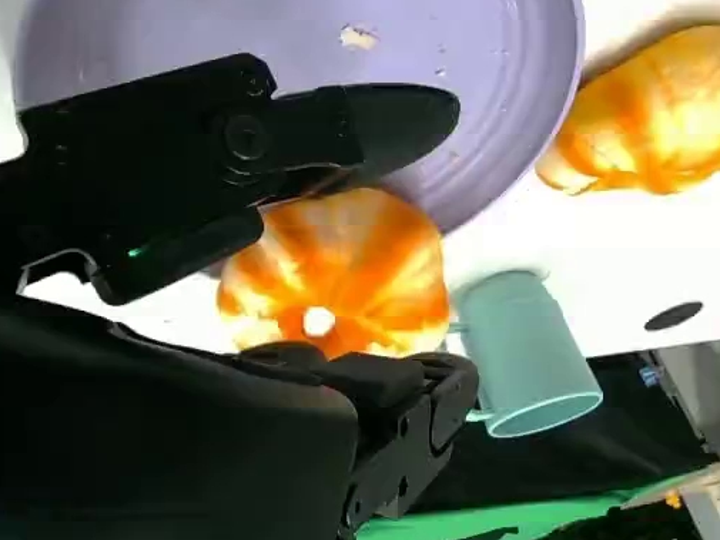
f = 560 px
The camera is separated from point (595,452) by 87.3 centimeters.
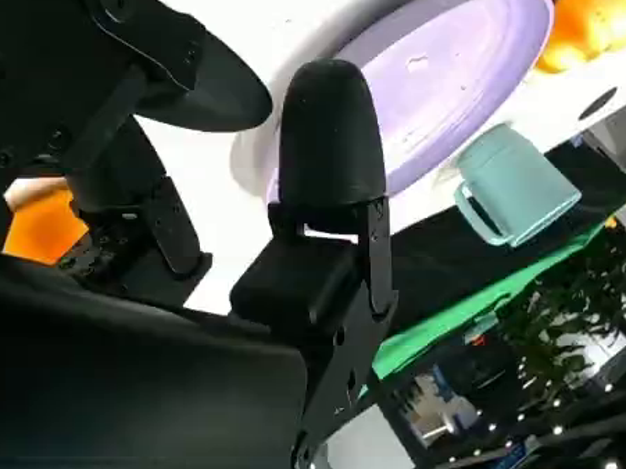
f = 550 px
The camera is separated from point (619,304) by 388.1 centimeters.
